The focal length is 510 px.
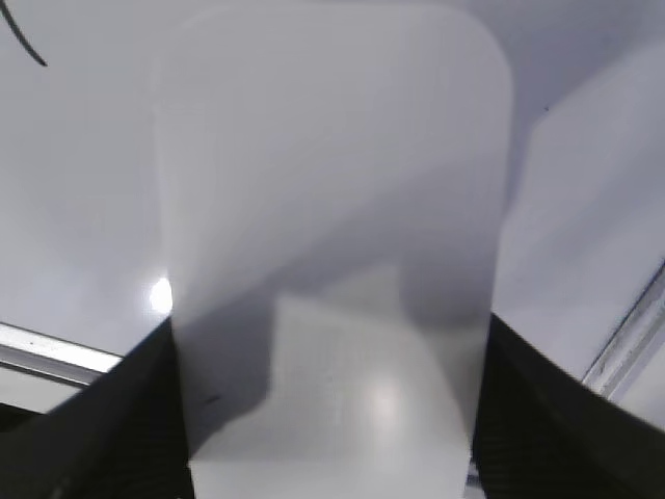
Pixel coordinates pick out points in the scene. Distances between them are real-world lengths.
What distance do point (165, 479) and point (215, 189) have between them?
5.4 centimetres

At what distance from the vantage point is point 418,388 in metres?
0.10

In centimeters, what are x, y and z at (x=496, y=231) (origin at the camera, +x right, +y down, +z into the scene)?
(5.9, 0.0, 18.9)

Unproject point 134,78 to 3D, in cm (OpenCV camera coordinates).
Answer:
(-6.5, -4.9, 16.6)

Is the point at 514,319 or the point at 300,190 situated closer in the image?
the point at 300,190

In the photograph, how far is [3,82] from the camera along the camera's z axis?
16.7 centimetres

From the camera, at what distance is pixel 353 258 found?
8.9 cm

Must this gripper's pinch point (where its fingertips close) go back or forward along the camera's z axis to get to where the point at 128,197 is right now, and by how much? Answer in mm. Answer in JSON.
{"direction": "forward", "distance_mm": 61}

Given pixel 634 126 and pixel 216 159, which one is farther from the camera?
pixel 634 126

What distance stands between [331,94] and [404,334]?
0.04 metres

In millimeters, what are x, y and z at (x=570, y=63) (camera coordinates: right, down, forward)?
(76, -54, 165)

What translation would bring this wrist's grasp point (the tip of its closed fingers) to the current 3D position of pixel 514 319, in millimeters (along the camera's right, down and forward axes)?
(73, 10, 84)

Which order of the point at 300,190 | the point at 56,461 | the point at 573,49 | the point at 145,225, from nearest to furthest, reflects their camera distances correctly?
the point at 56,461
the point at 300,190
the point at 573,49
the point at 145,225

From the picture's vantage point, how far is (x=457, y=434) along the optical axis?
105 millimetres

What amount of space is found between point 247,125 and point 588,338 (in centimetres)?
18.3

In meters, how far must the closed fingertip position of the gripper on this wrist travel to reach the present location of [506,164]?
0.10

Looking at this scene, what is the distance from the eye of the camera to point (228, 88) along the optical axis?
81mm

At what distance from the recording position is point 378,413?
0.10m

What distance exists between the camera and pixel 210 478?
10.5cm

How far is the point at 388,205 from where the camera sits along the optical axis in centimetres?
8.7

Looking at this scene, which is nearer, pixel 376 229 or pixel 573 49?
pixel 376 229

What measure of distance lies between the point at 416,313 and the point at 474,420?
1.18 inches

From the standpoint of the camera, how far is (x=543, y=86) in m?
0.17

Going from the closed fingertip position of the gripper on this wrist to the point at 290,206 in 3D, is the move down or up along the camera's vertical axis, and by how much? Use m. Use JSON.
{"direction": "up", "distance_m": 0.030}

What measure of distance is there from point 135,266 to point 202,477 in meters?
0.11

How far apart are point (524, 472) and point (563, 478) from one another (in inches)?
0.59

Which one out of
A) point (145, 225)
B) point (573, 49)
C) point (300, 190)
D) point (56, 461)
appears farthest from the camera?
point (145, 225)
